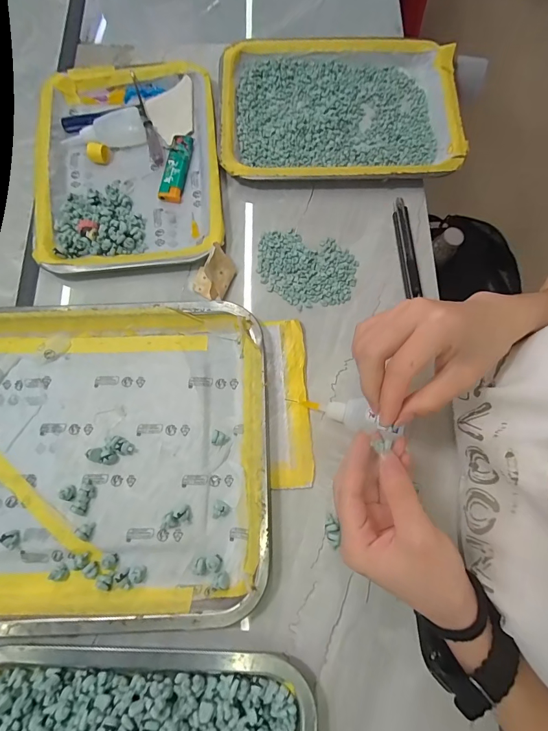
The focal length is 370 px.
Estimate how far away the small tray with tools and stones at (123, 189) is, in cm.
41.2
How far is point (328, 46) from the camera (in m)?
0.41
